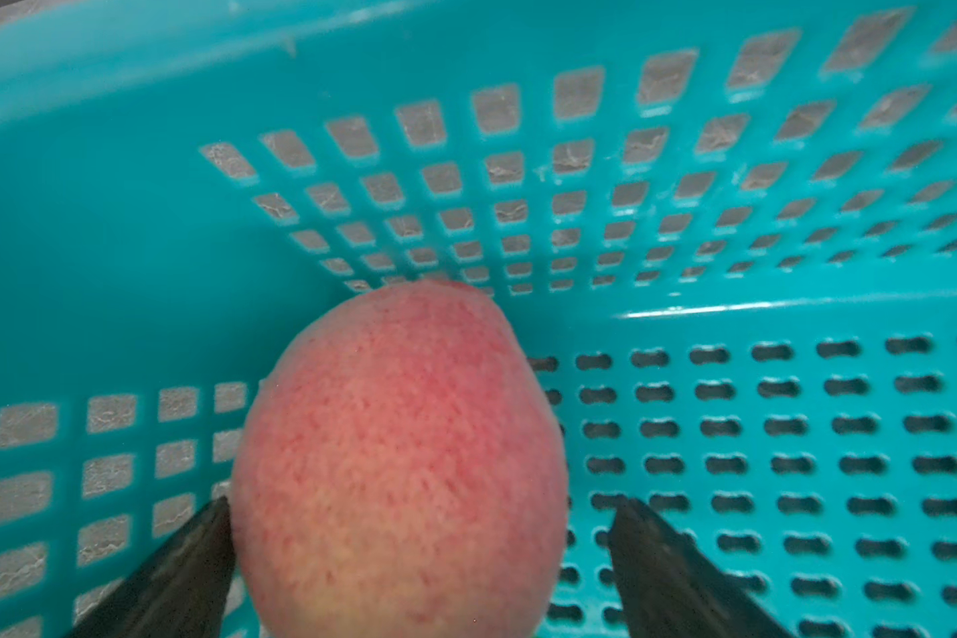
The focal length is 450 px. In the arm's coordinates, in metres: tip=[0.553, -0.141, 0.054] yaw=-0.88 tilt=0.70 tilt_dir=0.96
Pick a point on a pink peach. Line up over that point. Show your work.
Pink peach: pixel (400, 472)
Going straight down, the gripper lands at: (420, 520)
Offset right in the picture: about 0.004 m
Offset up in the picture: about 0.015 m
Picture right, in the arm's axes = (cos(yaw), sin(yaw)) = (cos(-0.88), sin(-0.88)) = (0.637, -0.771)
Picture up, in the arm's axes = (-sin(yaw), cos(yaw)) = (0.771, 0.637)
Move = offset right * picture right + offset up * picture up = 0.004 * (0.637, -0.771) + 0.015 * (0.771, 0.637) = (0.014, 0.006) m
New position = tip + move = (0.553, -0.141) + (0.014, 0.006) = (0.567, -0.135) m
Length of the move = sqrt(0.014^2 + 0.006^2) = 0.015 m
Lined up before moving (within 0.02 m)? 0.015 < 0.02, so yes
